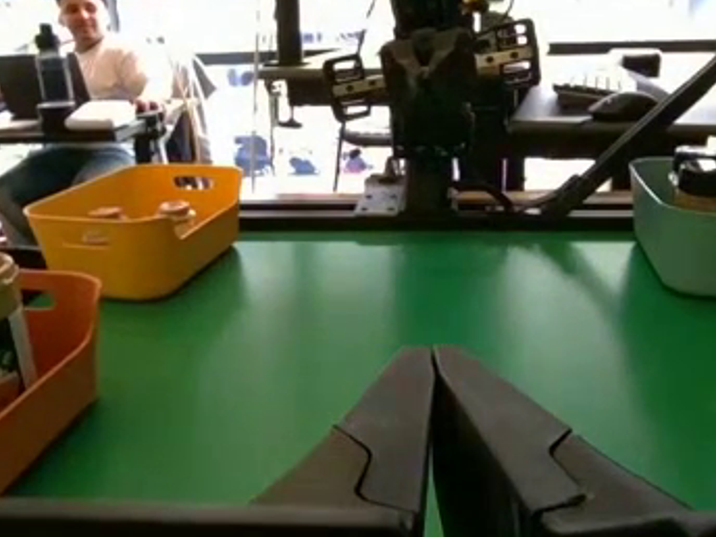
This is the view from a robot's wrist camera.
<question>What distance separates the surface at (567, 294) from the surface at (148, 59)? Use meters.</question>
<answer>approx. 2.122 meters</answer>
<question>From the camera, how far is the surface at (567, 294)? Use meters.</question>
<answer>approx. 0.577 meters</answer>
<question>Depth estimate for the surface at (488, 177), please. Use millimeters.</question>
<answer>approx. 875 millimeters</answer>
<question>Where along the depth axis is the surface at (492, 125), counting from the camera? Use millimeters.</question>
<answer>approx. 900 millimeters</answer>
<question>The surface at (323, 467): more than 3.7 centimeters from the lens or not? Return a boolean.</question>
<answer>true</answer>
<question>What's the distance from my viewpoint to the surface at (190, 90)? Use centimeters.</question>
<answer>approx. 262.5 centimeters</answer>
